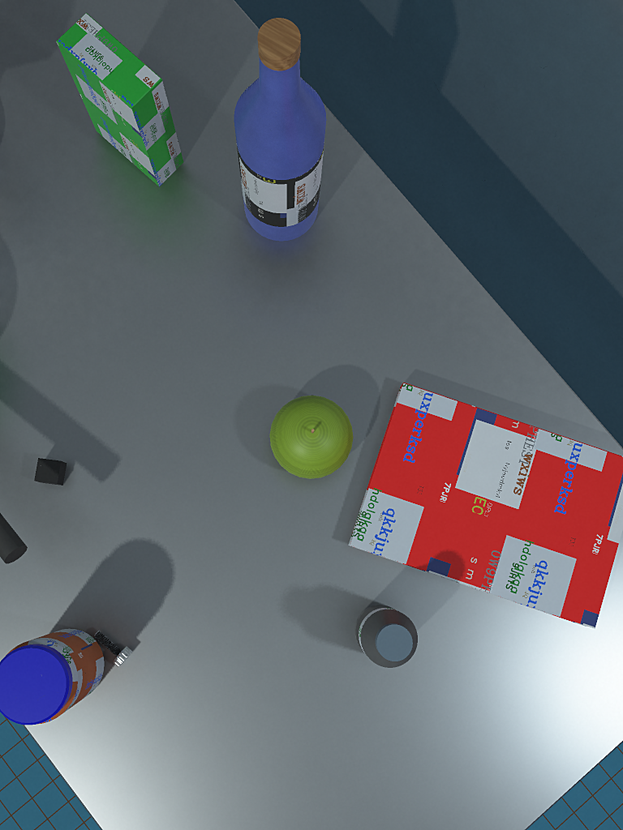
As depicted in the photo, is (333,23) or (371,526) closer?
(371,526)

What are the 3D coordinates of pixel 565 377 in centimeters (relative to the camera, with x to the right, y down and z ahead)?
(40.8, -6.0, 141.6)

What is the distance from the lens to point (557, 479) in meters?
0.850

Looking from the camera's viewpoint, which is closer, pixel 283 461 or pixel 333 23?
pixel 283 461

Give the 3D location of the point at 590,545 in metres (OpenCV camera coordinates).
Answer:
(0.265, 0.125, 0.841)

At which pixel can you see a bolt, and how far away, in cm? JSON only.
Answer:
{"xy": [113, 649], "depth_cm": 82.6}

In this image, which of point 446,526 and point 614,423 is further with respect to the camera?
point 614,423

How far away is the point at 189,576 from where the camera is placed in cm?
85.0

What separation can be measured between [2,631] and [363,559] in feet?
1.145

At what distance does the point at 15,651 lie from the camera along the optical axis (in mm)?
708

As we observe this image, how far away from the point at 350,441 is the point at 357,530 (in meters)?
0.086

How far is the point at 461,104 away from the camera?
111.3cm

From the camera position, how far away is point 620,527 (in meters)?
0.844

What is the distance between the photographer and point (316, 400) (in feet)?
2.690

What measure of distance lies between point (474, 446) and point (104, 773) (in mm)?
464

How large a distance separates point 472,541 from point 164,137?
0.482 m

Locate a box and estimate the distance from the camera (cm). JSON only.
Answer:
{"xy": [122, 98], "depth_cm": 74.8}

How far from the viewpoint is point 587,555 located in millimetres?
839

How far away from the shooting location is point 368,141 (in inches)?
56.72
